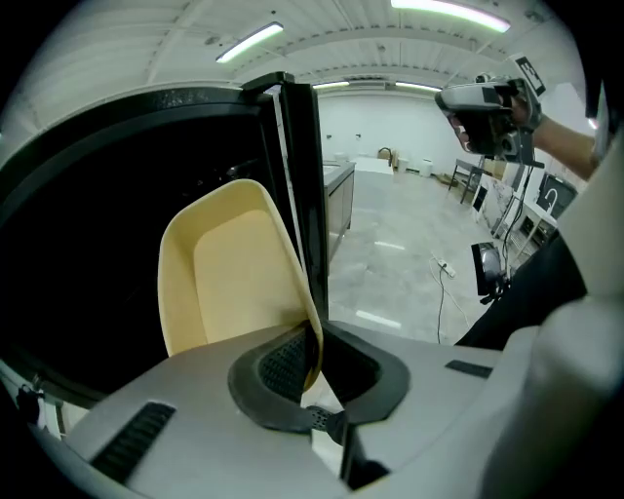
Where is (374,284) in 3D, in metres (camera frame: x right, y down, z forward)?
(0.510, 0.291, 1.139)

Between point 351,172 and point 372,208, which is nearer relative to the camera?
point 351,172

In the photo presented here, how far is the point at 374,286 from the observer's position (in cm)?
112.7

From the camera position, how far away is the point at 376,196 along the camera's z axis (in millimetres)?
1921

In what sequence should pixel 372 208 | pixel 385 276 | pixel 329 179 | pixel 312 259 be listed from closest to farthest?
1. pixel 312 259
2. pixel 329 179
3. pixel 385 276
4. pixel 372 208

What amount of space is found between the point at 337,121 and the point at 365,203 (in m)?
4.197

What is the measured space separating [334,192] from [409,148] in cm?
504.5

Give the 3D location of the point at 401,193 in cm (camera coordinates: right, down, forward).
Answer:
(176.1, -110.7, 257.5)

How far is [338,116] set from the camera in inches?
154.78

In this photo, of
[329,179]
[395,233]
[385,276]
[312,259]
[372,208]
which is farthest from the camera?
[372,208]

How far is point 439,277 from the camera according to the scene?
1.092m

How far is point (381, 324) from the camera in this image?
0.897m

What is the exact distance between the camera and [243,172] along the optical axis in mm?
188

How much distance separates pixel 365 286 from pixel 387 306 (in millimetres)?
238

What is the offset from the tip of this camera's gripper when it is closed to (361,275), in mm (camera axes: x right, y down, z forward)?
(408, 176, 1109)

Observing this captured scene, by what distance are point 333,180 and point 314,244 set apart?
69.4 cm

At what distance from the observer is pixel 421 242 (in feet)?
4.838

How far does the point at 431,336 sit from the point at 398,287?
45.0cm

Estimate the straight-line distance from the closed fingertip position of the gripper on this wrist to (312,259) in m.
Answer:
0.203

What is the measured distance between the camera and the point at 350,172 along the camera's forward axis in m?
1.172

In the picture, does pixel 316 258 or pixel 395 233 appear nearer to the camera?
pixel 316 258

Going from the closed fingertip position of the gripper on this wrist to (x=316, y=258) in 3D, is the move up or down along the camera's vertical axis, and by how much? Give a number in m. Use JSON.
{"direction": "up", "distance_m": 0.032}

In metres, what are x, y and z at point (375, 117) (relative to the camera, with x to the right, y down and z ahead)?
(2.026, -4.240, 3.573)

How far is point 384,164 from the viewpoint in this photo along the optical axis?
7.049ft

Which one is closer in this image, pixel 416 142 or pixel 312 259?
pixel 312 259

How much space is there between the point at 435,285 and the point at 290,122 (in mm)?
1490

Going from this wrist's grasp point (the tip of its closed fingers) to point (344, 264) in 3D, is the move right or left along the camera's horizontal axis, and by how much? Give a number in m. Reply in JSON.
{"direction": "right", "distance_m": 0.285}
